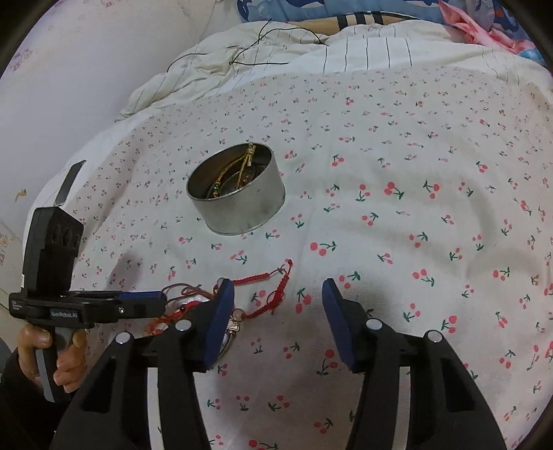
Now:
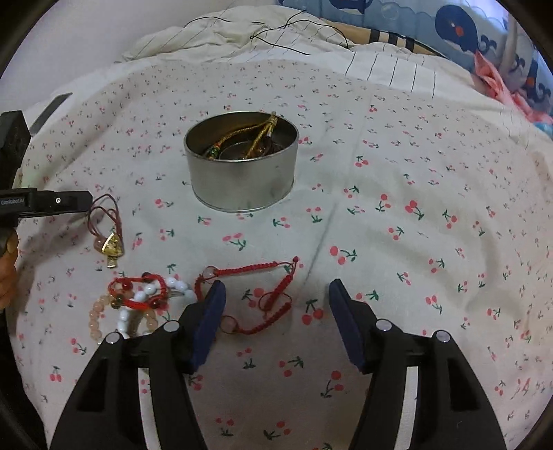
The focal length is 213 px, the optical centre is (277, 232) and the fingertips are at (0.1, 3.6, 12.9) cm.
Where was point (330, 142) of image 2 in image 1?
[310, 150]
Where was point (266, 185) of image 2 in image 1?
[257, 207]
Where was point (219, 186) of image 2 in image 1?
[221, 218]
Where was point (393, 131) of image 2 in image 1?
[371, 117]
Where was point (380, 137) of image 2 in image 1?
[356, 128]
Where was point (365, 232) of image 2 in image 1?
[341, 225]
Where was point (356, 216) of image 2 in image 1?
[333, 212]
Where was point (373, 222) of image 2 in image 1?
[348, 214]
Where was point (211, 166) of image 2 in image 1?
[209, 205]
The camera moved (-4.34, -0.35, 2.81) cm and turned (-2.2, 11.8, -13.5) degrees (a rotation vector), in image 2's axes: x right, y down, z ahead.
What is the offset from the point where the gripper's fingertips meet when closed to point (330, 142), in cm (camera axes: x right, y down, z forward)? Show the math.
In image 1: (310, 150)
Lens distortion: small
With the camera's turn undone = (310, 150) rotated by (2.2, -11.8, 13.5) degrees = (285, 147)
Shift in x = 285 − 330 = -45 px
Pixels from centre = 285 − 277 = 8 px
Depth = (focal length × move right − pixels from centre × move ahead) / shift = (213 × (-4.34) − 8 × 2.81) / (-45) = (-924.42 − 22.48) / (-45) = -946.9 / (-45) = 21.0 cm
Right of the camera ≈ 5.7 cm
Down from the camera ≈ -9.6 cm
From the fingertips = (right, down, depth) − fingertips = (5.7, -9.6, 21.0) − (0.1, 3.6, 12.9) = (5.6, -13.2, 8.1) cm
Would closing now pinch that exact spot? no
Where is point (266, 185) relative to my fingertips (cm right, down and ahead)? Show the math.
In image 1: (257, 207)
Lens distortion: small
With the camera's turn undone = (257, 207) rotated by (2.2, -11.8, 13.5) degrees = (219, 188)
Shift in x = 219 − 266 = -47 px
Pixels from centre = 219 − 277 = -58 px
Depth = (focal length × move right − pixels from centre × move ahead) / shift = (213 × (-4.34) − (-58) × 2.81) / (-47) = (-924.42 − (-162.98)) / (-47) = -761.44 / (-47) = 16.2 cm
Right of the camera = (x − centre x) × depth / focal length = (266 − 277) × 16.2 / 213 = -0.8 cm
Down from the camera = (y − centre y) × depth / focal length = (185 − 232) × 16.2 / 213 = -3.6 cm
From the fingertips = (right, down, depth) − fingertips = (-0.8, -3.6, 16.2) − (0.1, 3.6, 12.9) = (-0.9, -7.2, 3.3) cm
Would closing now pinch that exact spot? no
